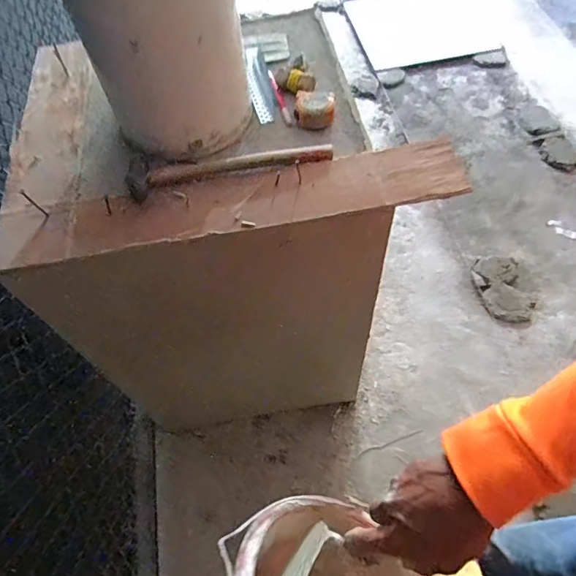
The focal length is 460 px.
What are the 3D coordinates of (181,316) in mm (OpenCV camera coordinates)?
(-285, 77, 1234)

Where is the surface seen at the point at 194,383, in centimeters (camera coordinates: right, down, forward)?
(-26.1, 26.5, 128.0)

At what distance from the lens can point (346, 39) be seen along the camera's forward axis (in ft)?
7.007

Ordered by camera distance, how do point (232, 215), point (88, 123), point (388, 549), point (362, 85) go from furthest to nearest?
point (362, 85), point (88, 123), point (232, 215), point (388, 549)

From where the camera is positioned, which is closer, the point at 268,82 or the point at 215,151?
the point at 215,151

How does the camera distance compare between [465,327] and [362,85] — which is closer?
[465,327]

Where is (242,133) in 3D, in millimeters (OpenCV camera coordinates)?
(-69, -234, 698)

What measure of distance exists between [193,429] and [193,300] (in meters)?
0.362

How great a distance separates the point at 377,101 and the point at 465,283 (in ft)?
2.942

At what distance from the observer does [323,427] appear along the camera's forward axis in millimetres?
1287

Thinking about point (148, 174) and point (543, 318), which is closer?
point (148, 174)

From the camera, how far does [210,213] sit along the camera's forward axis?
0.635m

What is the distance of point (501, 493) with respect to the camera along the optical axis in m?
0.345

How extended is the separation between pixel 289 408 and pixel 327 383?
13.7 centimetres

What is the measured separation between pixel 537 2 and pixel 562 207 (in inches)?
46.24

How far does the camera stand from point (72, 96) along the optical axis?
31.16 inches

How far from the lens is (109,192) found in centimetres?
66.2

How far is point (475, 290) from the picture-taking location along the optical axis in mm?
1482

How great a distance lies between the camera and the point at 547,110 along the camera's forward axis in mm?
1839

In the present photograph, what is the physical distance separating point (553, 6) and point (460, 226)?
1271 mm

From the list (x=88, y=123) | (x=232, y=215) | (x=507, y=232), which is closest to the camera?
(x=232, y=215)

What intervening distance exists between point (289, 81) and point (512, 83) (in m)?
1.628

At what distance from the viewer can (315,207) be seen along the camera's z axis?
0.631 m
